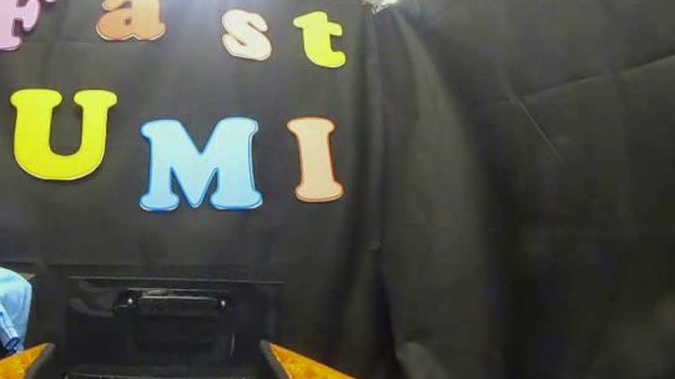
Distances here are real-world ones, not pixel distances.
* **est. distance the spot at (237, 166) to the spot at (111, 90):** 47 cm
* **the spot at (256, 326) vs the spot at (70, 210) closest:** The spot at (256, 326)
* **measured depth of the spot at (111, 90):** 105 cm
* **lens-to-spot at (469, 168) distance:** 113 cm
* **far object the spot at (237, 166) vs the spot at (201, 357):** The spot at (237, 166)
